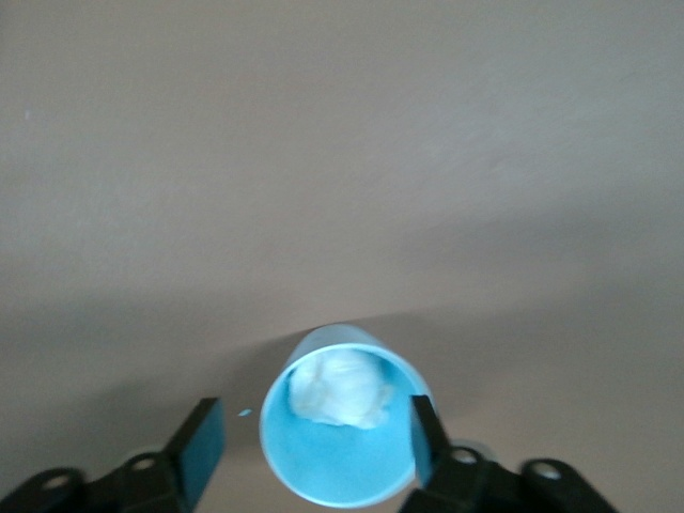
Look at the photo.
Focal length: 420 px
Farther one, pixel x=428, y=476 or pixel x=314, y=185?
pixel x=314, y=185
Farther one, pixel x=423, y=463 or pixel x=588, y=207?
pixel x=588, y=207
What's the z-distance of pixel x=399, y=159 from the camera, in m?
0.254
